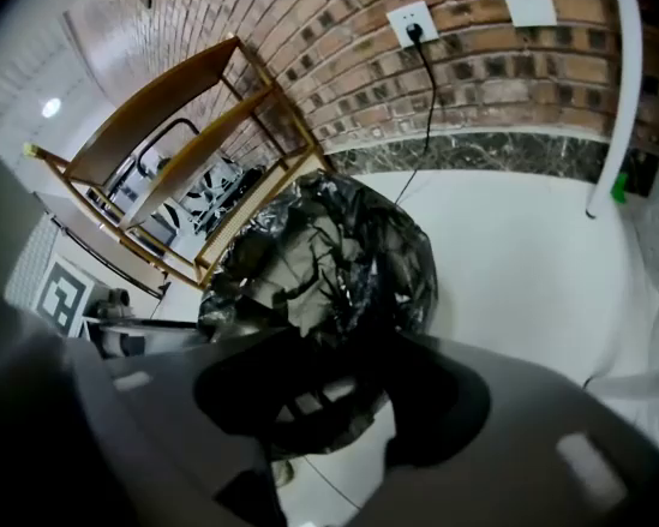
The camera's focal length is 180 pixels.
Q1. Verify: the spot at (208, 147) has smaller depth from the camera than the spot at (445, 196).
A1. No

Q2. Q: distance between the spot at (430, 221) and the spot at (208, 147), in mm?
A2. ~714 millimeters

Q3. Which is nearer to us in this shot, the spot at (497, 202) or the spot at (213, 195)?
A3. The spot at (497, 202)

Q4. Report the depth value at the spot at (371, 113). In mm, please.
A4. ~421 millimeters

Q5. How far is the spot at (442, 159) from me, looking through this camera, in mm?
A5. ~411 millimeters

Q6. Give the depth of the spot at (430, 221) relative to the camera. In mm, please.
A6. ~393 millimeters

Q7. Calculate the distance from the spot at (445, 196) to the spot at (213, 195). In mm, please.
A7. ~1538 millimeters

Q8. Length of the straight line joining the spot at (497, 202) and the spot at (442, 159), in mm?
A8. ~203 millimeters

